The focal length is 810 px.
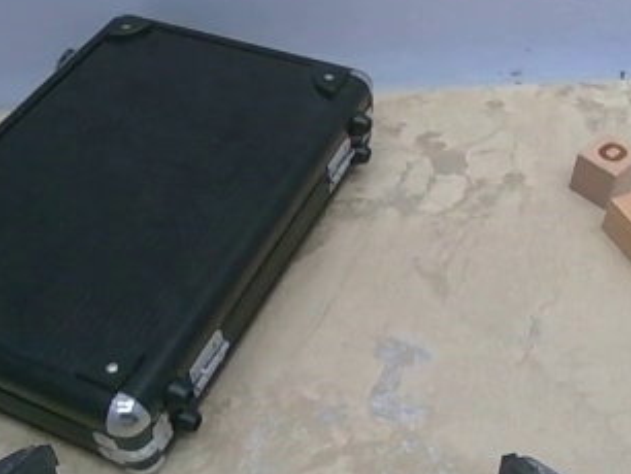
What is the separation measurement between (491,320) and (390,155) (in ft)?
0.519

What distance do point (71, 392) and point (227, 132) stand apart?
0.646ft

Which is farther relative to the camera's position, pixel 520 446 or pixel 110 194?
pixel 110 194

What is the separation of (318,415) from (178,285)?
0.339 feet

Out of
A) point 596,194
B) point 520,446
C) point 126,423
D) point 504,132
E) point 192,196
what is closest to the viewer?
point 126,423

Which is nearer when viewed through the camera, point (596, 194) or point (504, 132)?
point (596, 194)

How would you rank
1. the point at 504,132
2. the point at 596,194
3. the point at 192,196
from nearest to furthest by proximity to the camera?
the point at 192,196
the point at 596,194
the point at 504,132

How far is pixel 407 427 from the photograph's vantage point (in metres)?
0.425

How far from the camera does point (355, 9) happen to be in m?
0.626

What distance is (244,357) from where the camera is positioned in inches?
18.18

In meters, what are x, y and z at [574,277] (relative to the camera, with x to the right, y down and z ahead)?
(0.159, 0.025, 0.493)

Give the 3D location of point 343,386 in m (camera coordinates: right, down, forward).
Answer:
(0.016, 0.084, 0.445)

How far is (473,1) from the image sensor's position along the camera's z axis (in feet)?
2.040

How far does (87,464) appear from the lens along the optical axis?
0.416m

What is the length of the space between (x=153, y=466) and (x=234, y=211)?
0.147 meters

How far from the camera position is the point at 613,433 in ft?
1.366

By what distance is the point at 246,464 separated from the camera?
16.28 inches

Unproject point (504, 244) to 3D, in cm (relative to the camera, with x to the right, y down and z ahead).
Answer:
(12.0, 0.5, 51.4)

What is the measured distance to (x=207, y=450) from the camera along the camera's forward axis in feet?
1.380

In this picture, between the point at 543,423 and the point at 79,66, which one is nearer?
the point at 543,423

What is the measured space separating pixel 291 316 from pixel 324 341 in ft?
0.091

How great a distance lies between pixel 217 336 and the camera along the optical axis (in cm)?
42.3

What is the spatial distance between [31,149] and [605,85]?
16.36 inches
